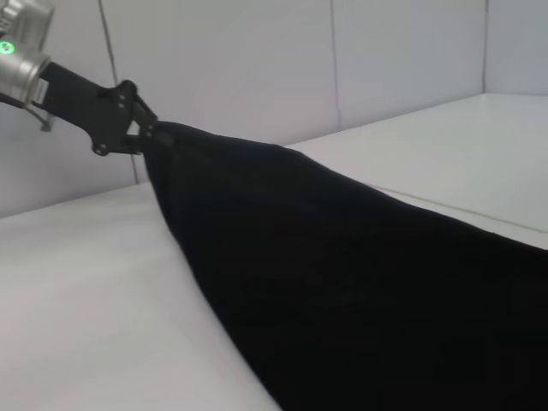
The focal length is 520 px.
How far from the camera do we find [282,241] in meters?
0.476

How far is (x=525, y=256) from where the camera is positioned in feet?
1.355

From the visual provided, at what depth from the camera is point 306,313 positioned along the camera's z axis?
37.1 cm

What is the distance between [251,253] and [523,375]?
0.243 metres

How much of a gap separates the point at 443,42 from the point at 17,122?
30.99 inches

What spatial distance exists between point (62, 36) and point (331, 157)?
1.334ft

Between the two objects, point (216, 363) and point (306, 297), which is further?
point (306, 297)

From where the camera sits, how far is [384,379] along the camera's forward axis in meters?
0.299

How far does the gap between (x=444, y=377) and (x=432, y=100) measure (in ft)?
2.845

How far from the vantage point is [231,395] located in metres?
0.298

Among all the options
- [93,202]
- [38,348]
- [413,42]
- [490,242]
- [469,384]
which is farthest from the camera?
[413,42]

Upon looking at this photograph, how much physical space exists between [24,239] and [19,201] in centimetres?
13.3

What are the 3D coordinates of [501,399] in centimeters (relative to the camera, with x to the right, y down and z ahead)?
(11.7, 10.1, 27.5)

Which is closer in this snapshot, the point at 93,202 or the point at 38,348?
the point at 38,348

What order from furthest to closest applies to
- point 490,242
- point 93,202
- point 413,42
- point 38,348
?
point 413,42 → point 93,202 → point 490,242 → point 38,348

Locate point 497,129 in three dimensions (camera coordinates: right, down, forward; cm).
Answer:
(35.1, -12.5, 84.2)

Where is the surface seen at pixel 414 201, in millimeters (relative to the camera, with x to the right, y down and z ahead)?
(148, -6, 568)

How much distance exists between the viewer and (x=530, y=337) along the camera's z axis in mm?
321

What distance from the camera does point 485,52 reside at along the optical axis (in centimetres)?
109.6

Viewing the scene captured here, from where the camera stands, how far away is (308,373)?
31.1 centimetres

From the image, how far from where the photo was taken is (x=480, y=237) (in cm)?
44.8

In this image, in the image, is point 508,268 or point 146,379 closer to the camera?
point 146,379

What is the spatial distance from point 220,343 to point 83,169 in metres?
0.470
